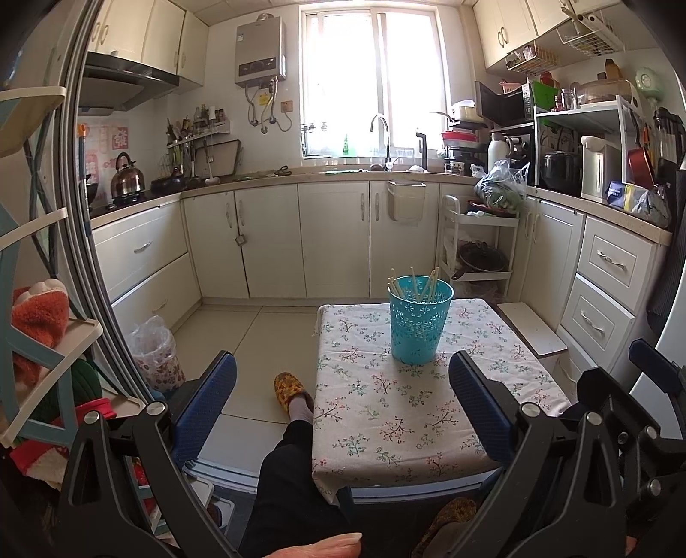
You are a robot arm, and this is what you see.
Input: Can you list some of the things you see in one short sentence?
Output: I see a kettle, a water heater, a window, a faucet, white cabinets, a range hood and a trash bin lined with a plastic bag.
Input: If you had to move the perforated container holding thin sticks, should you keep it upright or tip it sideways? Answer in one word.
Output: Upright
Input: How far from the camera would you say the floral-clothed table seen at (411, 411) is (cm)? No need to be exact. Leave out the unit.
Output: 41
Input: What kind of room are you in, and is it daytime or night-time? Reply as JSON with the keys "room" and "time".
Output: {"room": "kitchen", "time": "daytime"}
